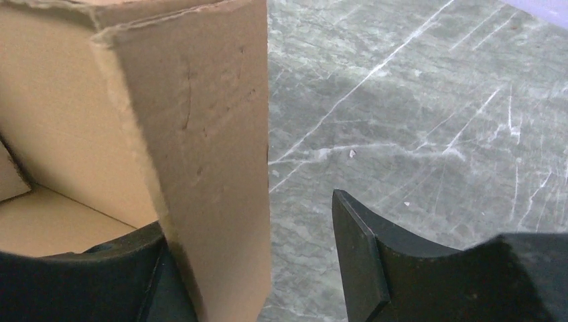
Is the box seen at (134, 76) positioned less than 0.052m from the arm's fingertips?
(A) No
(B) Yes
A
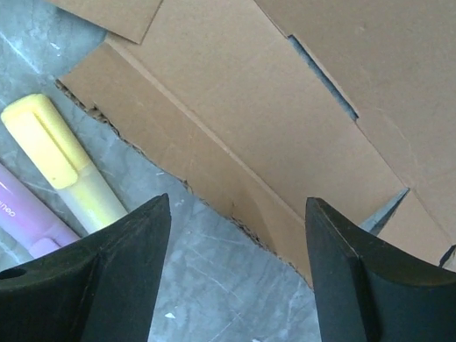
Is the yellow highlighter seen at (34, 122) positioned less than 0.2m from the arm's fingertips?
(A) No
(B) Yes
B
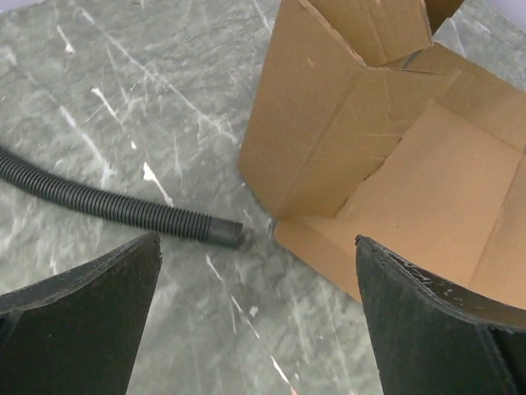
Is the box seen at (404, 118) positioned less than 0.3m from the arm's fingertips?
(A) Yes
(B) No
A
